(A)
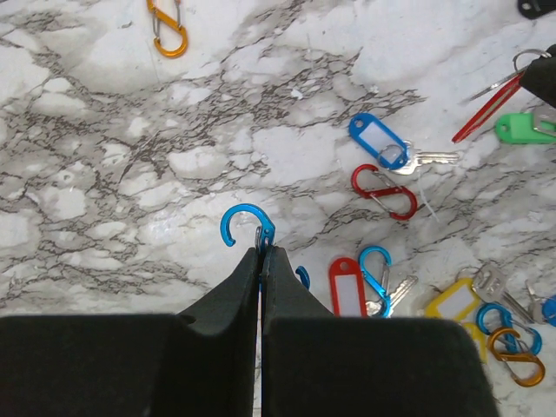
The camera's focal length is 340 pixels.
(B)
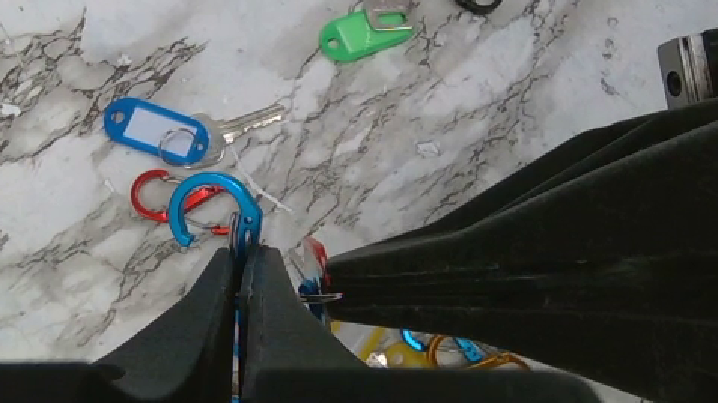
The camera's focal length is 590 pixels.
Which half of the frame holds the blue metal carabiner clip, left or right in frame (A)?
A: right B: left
A
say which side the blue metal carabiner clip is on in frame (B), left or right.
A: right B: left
B
